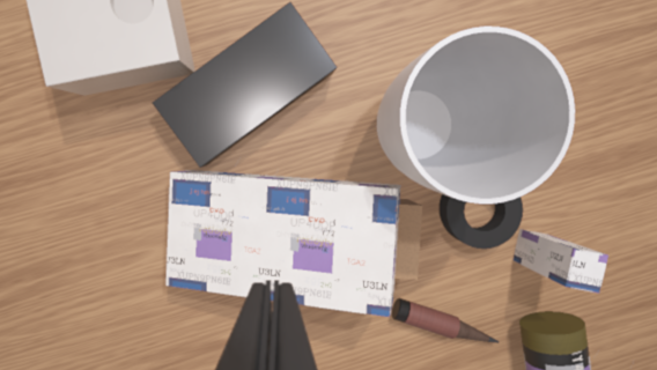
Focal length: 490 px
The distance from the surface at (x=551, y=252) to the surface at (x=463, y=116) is 11.6 cm.
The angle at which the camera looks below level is 82°.
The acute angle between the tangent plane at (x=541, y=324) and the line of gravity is 0°.
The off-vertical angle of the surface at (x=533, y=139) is 1°.
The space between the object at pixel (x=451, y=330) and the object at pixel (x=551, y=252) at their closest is 6.2 cm.
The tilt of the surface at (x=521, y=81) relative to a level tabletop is 88°.
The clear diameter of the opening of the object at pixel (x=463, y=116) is 8.7 cm.
